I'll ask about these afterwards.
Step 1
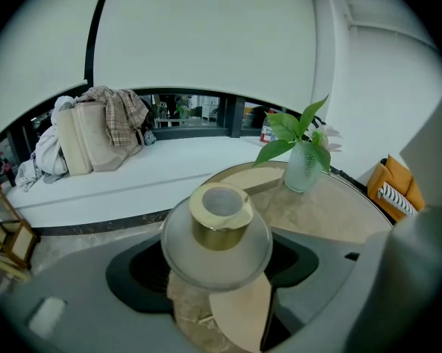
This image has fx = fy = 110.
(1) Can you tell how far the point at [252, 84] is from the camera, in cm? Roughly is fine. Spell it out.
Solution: fifty-eight centimetres
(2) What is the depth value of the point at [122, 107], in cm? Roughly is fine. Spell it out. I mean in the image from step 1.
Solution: thirty centimetres
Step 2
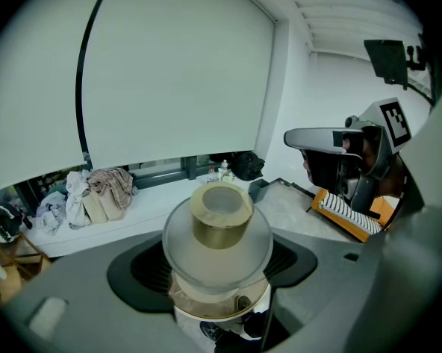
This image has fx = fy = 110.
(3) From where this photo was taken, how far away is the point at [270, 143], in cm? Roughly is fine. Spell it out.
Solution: one hundred thirty-five centimetres
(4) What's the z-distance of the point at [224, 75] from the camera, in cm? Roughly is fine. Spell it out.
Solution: seventy-eight centimetres
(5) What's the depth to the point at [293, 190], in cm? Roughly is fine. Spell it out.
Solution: two hundred centimetres
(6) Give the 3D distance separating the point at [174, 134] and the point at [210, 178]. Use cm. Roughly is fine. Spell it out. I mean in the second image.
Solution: fifty centimetres
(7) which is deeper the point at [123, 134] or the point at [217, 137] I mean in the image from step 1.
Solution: the point at [217, 137]
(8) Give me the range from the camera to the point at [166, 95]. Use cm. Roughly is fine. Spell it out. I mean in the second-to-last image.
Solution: fifty-six centimetres
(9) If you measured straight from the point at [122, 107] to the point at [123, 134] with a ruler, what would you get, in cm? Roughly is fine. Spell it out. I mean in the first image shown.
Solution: thirteen centimetres
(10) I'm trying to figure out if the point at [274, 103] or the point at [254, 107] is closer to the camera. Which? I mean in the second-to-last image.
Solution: the point at [274, 103]
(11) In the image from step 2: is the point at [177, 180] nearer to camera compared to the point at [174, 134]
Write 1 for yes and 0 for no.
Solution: 0
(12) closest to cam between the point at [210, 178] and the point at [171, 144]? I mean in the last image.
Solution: the point at [171, 144]
